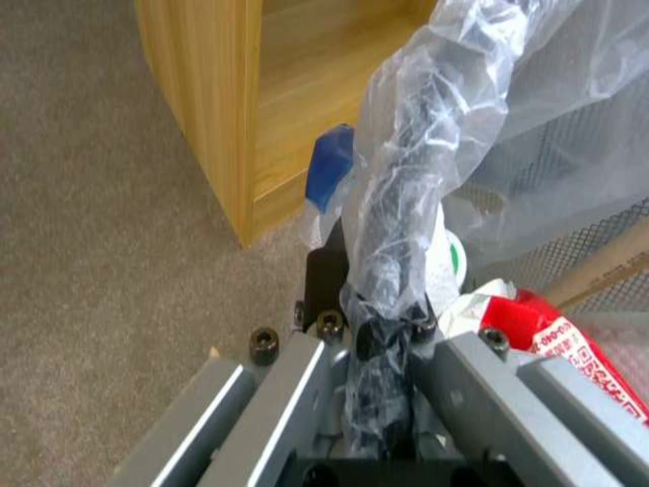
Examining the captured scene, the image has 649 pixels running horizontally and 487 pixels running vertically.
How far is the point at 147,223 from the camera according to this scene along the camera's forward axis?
20.60 inches

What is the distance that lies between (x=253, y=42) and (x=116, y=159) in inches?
14.12

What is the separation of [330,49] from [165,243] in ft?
1.353

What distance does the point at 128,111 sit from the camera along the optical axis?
602 millimetres

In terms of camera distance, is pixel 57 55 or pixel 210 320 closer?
pixel 210 320

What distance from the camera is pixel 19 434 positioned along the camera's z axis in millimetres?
389

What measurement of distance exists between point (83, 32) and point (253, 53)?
21.41 inches

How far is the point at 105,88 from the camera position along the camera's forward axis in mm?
613

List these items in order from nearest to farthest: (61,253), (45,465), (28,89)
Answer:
1. (45,465)
2. (61,253)
3. (28,89)

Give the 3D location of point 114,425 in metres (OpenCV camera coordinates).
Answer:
(-0.262, 0.171, 0.411)

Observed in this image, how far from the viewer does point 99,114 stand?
588 millimetres

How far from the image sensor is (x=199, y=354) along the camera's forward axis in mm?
463

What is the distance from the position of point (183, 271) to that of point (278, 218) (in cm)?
16.0

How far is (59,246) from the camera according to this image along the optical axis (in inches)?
19.01

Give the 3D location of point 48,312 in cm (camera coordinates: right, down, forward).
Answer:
(-37.5, 7.0, 44.6)

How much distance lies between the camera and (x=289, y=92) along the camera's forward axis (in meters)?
0.575

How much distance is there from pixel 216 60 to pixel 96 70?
0.399 metres

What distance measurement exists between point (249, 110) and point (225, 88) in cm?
4.5

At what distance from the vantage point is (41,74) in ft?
1.965

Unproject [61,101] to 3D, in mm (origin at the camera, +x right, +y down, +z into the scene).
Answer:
(-466, -192, 584)

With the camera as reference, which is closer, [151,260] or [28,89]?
[151,260]

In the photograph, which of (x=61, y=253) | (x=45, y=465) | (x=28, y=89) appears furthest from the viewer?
(x=28, y=89)
